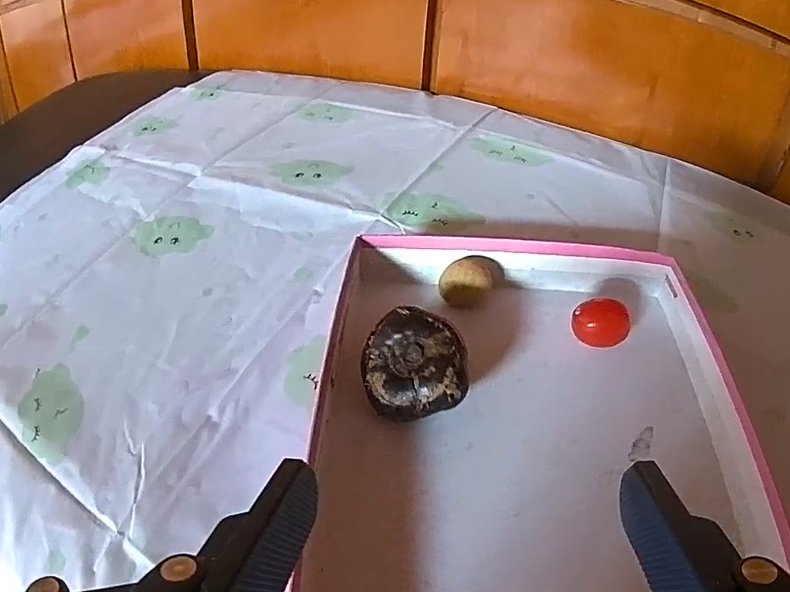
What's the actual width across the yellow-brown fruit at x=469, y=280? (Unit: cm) Probably around 2.9 centimeters.
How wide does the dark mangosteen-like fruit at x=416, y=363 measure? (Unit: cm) It measures about 4.8 centimeters.
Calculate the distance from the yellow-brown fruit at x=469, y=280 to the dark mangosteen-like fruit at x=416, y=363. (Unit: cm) My estimate is 7.1 centimeters.
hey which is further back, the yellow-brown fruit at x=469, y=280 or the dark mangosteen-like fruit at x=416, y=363 The more distant is the yellow-brown fruit.
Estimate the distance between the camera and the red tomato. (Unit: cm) It's 25.7 centimeters away.
